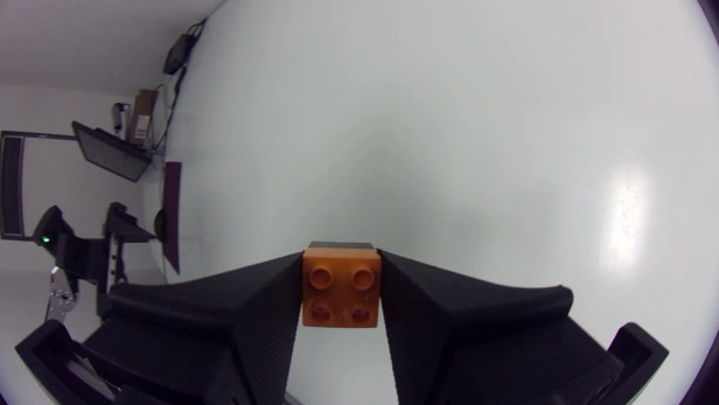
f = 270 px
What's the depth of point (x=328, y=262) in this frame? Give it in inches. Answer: Roughly 4.0 inches
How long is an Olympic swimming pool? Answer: 50 metres.
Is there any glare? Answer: Yes, there is a bright patch of reflected light on the white surface at the right.
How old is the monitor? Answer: Can't tell from the photo.
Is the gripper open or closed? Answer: The gripper is closed on a small orange brick.
